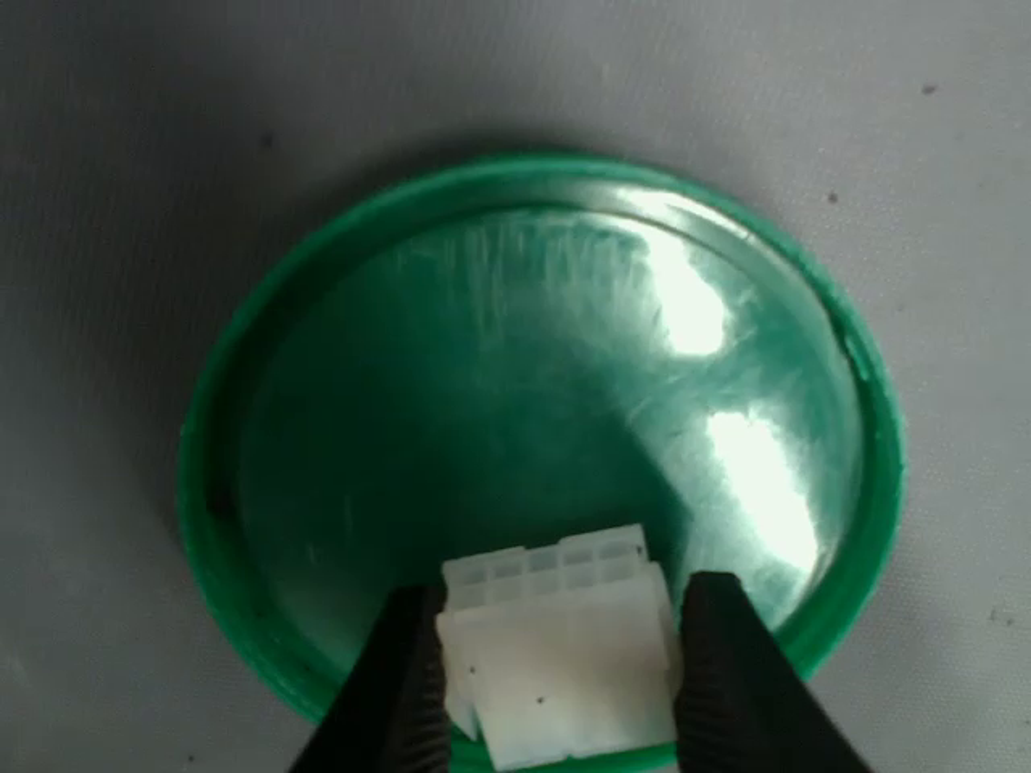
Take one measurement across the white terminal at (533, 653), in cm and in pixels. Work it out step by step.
Actual size ≈ 2.7 cm
Edges: (446, 667), (675, 632)
Apparent size = √((675 − 446)² + (667 − 632)²) = 232 px
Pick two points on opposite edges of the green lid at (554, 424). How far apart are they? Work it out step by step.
Actual size ≈ 8.6 cm
Edges: (179, 458), (893, 395)
Apparent size = √((893 − 179)² + (458 − 395)²) = 717 px
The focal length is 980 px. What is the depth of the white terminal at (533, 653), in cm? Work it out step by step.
Depth = focal length × actual size / apparent size = 980 × 2.7 / 232 = 11.4 cm
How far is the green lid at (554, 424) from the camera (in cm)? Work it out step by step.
Depth = focal length × actual size / apparent size = 980 × 8.6 / 717 = 11.8 cm
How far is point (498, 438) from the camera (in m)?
0.119
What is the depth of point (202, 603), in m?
0.131
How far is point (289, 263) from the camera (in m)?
0.109
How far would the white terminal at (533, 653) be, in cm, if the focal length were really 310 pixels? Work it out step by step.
Depth = focal length × actual size / apparent size = 310 × 2.7 / 232 = 3.6 cm
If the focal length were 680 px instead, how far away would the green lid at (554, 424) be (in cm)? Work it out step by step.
Depth = focal length × actual size / apparent size = 680 × 8.6 / 717 = 8.2 cm
